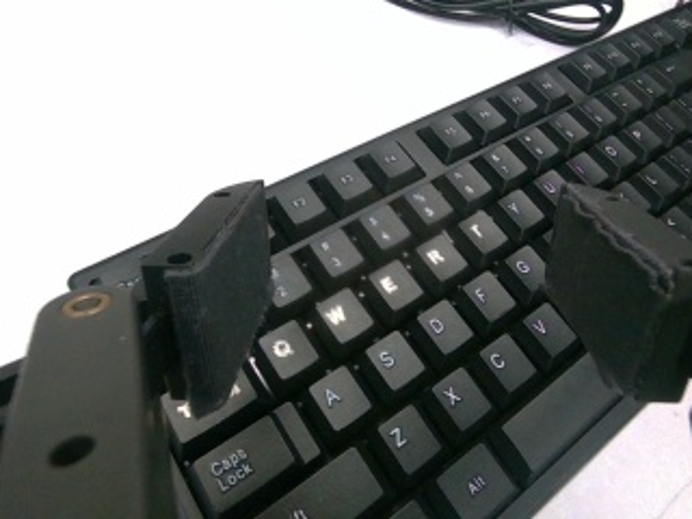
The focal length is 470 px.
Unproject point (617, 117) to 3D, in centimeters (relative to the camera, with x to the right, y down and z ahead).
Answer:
(11.6, -6.0, 19.1)

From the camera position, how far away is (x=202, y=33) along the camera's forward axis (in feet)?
0.74

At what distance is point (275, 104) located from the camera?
0.21 m

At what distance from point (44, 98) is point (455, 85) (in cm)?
17.7

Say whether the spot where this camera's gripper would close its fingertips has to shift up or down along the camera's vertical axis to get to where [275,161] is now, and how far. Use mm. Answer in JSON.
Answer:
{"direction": "up", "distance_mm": 35}

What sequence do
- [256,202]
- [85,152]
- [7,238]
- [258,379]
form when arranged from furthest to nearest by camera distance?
[85,152] → [7,238] → [258,379] → [256,202]

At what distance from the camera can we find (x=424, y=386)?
136 millimetres

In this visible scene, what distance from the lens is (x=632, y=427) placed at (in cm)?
14.9

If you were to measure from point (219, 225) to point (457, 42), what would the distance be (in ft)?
0.67

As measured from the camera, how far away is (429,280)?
5.87 inches

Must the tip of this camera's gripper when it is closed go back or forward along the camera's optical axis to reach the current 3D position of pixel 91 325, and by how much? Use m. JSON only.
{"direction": "back", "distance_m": 0.036}

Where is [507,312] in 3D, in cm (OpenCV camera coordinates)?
(5.1, 1.7, 14.4)

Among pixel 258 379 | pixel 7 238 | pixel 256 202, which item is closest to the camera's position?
pixel 256 202

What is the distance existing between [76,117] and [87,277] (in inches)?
3.39

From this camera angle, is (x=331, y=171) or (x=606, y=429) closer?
(x=606, y=429)

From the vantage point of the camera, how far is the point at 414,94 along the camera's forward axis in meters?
0.22

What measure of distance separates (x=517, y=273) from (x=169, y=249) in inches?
4.35

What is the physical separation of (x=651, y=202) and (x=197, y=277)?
0.572 feet

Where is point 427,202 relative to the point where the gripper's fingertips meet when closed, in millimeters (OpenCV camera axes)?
(16, -15, 53)

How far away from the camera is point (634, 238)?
7.9 centimetres

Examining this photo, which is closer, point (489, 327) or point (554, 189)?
point (489, 327)

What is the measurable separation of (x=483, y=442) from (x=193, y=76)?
0.610 ft

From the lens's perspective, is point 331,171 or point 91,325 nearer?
point 91,325

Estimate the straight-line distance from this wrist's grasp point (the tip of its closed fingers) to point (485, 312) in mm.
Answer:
52

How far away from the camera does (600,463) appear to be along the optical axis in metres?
0.14

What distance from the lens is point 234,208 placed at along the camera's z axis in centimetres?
9.6

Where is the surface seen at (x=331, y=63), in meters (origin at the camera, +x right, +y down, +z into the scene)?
(-0.006, -0.093, 0.224)
